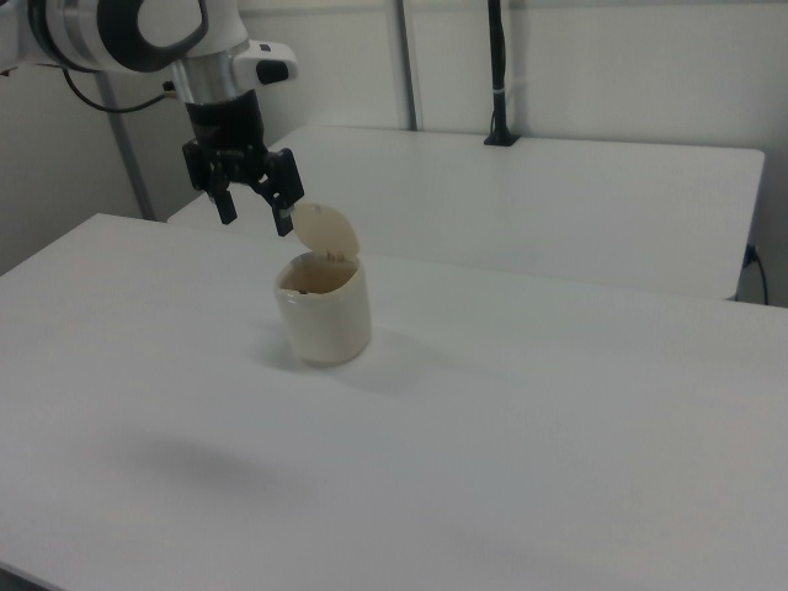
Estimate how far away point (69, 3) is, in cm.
65.8
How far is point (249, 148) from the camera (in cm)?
81.9
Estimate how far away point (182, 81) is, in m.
0.764
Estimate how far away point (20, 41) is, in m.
0.692
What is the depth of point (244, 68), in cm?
76.5
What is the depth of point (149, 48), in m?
0.665
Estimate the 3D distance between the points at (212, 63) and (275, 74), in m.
0.066
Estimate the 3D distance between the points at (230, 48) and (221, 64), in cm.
1.9
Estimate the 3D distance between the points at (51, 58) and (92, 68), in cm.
4.5
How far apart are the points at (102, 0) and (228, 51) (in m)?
0.140
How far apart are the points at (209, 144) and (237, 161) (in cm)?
3.8
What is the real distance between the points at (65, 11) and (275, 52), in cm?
20.7
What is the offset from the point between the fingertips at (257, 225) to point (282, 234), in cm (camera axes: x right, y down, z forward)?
3.5, 1.3, -3.2
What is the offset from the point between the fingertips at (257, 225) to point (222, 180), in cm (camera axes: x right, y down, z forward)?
-3.8, -5.1, -2.4
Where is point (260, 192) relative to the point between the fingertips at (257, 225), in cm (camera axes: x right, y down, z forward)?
1.4, -3.2, -6.2
